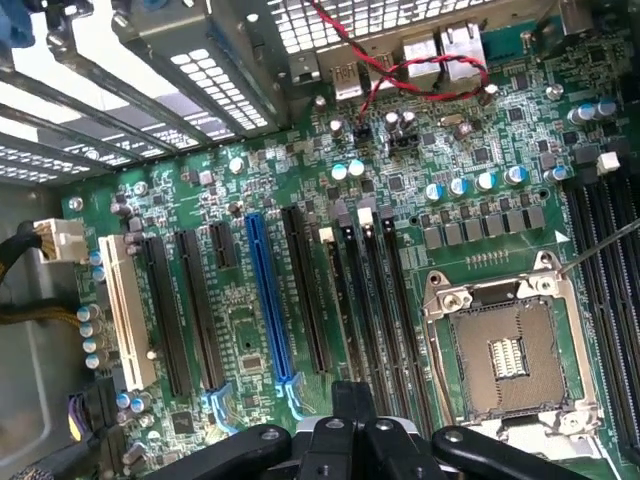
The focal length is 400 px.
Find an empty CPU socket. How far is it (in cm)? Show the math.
Location: (504, 356)
Endpoints: (498, 305), (519, 415)
Size in the image = √((519 - 498)² + (415 - 305)²) = 112 px
Real size ≈ 5.7 cm
Distance from the camera = focal length · real size / size in the image = 400 · 5.7 / 112 = 20.4 cm
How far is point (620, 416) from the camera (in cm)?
19.3
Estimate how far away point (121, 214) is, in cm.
22.2
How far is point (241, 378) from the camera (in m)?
0.22
